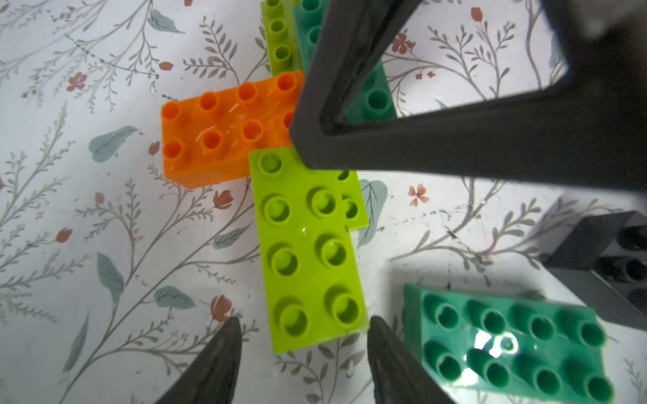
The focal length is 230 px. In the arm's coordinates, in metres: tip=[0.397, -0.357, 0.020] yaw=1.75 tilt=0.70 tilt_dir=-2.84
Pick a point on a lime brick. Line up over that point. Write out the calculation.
Lime brick: at (307, 251)
Spot straight below the gripper: (310, 320)
Gap right in the image ≈ 0.002 m
Gap up in the image ≈ 0.029 m
Image right, in the arm's axes = (cos(yaw), sin(yaw)) = (cos(1.75), sin(1.75)) = (-0.178, 0.984)
Image up, in the arm's axes = (-sin(yaw), cos(yaw)) = (-0.984, -0.178)
Move = gap right * image right + gap up * image up = 0.002 * (-0.178, 0.984) + 0.029 * (-0.984, -0.178) = (-0.029, -0.003) m
Goal = tip + move = (0.397, -0.357) + (-0.029, -0.003) = (0.368, -0.360) m
Length of the move = sqrt((-0.029)^2 + (-0.003)^2) = 0.029 m
Lined up already (within 0.02 m)? 0.029 >= 0.02, so no
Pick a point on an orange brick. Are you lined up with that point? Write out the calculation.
Orange brick: at (223, 129)
Spot straight below the gripper: (310, 320)
Gap right in the image ≈ -0.034 m
Gap up in the image ≈ 0.076 m
Image right, in the arm's axes = (cos(yaw), sin(yaw)) = (cos(1.75), sin(1.75)) = (-0.178, 0.984)
Image up, in the arm's axes = (-sin(yaw), cos(yaw)) = (-0.984, -0.178)
Move = gap right * image right + gap up * image up = -0.034 * (-0.178, 0.984) + 0.076 * (-0.984, -0.178) = (-0.069, -0.047) m
Goal = tip + move = (0.397, -0.357) + (-0.069, -0.047) = (0.328, -0.404) m
Length of the move = sqrt((-0.069)^2 + (-0.047)^2) = 0.083 m
Lined up (within 0.02 m)? 0.083 >= 0.02, so no
